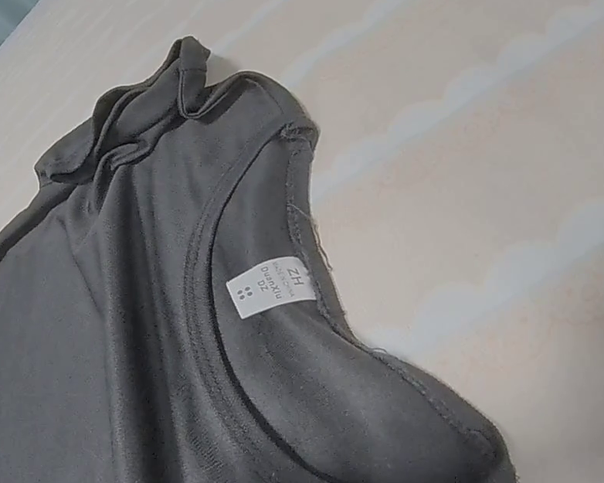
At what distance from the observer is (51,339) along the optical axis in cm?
21.4

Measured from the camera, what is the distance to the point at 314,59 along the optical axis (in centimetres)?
21.8

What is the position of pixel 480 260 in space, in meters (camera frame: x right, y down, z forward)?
(0.062, 0.005, 0.138)

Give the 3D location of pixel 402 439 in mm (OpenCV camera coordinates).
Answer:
(34, 60, 118)

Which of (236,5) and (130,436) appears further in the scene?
(236,5)

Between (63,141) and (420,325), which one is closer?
(420,325)

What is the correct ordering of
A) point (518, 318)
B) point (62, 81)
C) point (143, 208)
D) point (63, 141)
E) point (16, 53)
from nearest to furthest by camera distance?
1. point (518, 318)
2. point (143, 208)
3. point (63, 141)
4. point (62, 81)
5. point (16, 53)

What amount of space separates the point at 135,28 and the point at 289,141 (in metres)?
0.287

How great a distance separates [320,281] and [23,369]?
211mm

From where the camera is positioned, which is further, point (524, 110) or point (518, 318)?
point (524, 110)

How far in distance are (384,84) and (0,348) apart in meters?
0.309

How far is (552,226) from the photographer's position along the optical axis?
133 mm

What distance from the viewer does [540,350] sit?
0.118 metres

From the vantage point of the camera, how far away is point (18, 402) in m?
0.204

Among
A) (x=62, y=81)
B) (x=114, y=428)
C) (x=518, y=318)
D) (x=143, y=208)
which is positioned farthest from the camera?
(x=62, y=81)

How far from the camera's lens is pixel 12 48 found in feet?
2.578

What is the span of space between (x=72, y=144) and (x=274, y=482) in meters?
0.248

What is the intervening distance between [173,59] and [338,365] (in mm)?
204

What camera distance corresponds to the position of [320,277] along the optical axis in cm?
15.7

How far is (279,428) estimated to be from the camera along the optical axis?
137mm

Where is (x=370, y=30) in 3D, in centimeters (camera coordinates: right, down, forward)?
(4.0, -11.1, 21.0)

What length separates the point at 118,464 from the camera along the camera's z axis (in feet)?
0.451

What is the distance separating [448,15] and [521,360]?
16.2cm
